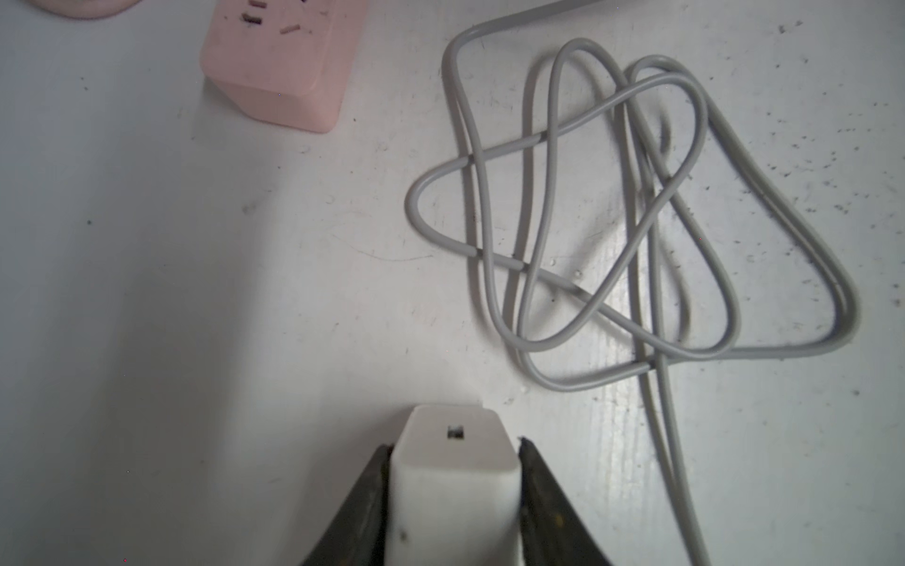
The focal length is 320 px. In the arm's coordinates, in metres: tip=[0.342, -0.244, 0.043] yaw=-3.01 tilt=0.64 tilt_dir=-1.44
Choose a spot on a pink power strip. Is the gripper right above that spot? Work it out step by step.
Pink power strip: pixel (278, 52)
Where the gripper would land: (451, 456)
Gap right in the image ~ -0.063 m
Gap up in the image ~ 0.128 m
Image right, in the arm's axes = (cos(yaw), sin(yaw)) = (cos(-3.01), sin(-3.01)) = (-0.991, -0.131)
Image up, in the arm's axes = (-sin(yaw), cos(yaw)) = (0.131, -0.991)
Move = gap right * image right + gap up * image up = -0.063 * (-0.991, -0.131) + 0.128 * (0.131, -0.991) = (0.079, -0.119) m
New position = tip + move = (0.342, -0.244) + (0.079, -0.119) = (0.421, -0.363) m
Length of the move = sqrt(0.079**2 + (-0.119)**2) = 0.143 m
Lined up (within 0.02 m)? 0.143 >= 0.02, so no
